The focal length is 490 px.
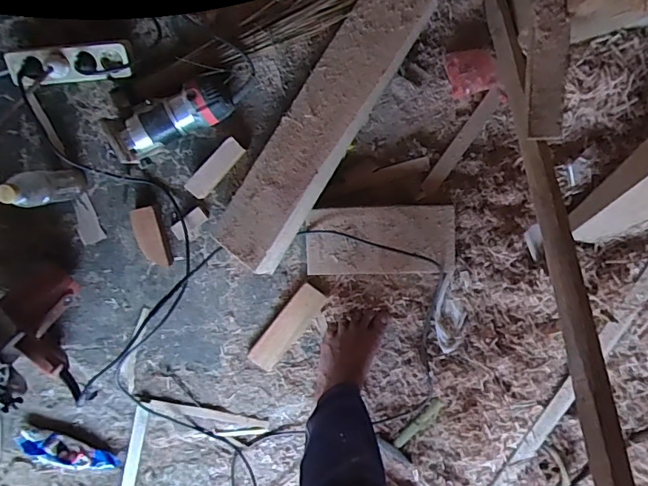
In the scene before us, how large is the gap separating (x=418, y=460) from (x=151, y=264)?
2.173 ft

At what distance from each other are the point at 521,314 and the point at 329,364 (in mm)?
366

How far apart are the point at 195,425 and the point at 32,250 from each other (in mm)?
461

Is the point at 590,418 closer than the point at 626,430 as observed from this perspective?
Yes

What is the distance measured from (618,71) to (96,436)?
1.150 m

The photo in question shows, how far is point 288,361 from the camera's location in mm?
978

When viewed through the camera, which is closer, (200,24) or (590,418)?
(590,418)

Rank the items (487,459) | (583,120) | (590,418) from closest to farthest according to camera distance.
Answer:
1. (590,418)
2. (583,120)
3. (487,459)

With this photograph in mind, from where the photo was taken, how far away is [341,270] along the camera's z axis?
2.911ft

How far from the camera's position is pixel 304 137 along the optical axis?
2.690 feet

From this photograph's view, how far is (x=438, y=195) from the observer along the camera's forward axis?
0.888 meters

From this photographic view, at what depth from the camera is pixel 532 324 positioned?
86.5cm

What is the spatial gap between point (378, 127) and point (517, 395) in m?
0.544

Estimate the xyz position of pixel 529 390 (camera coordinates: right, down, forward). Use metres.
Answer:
(0.370, 0.264, 0.882)

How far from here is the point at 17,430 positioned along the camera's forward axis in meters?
1.005

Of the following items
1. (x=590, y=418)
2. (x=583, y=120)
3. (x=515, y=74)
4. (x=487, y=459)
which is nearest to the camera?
(x=590, y=418)

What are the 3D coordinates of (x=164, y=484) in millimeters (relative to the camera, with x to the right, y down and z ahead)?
(-334, 505, 1029)

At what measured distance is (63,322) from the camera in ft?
3.125

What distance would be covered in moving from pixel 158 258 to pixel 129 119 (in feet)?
0.823

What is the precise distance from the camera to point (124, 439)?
1001 mm

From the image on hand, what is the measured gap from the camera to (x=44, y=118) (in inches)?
34.79

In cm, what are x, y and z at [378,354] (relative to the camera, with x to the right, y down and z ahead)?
(10.9, 22.4, 98.8)
